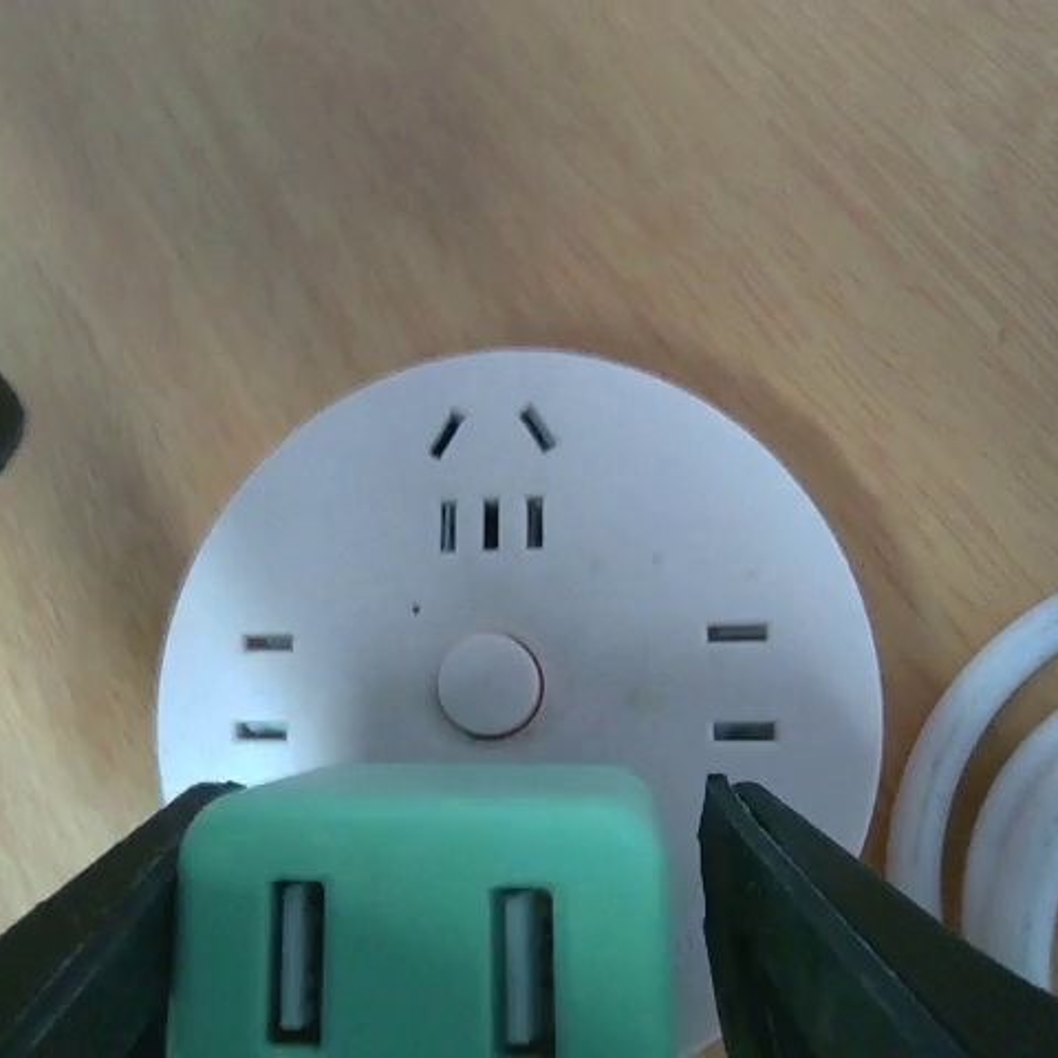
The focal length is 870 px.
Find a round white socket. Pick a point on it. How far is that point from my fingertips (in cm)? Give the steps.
Where the fingertips would meet: pixel (475, 830), depth ≈ 9.5 cm
Round white socket: pixel (516, 556), depth ≈ 12.2 cm
Ahead = object depth − fingertip depth = 12.2 − 9.5 = 2.7 cm
Right of the fingertips ≈ 0.6 cm
Down from the fingertips ≈ -2.9 cm
Total distance = √(ahead² + right² + down²) = √(2.7² + 0.6² + (-2.9)²) = 4.0 cm
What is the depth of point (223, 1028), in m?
0.068
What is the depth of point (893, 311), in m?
0.150
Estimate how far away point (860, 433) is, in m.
0.146
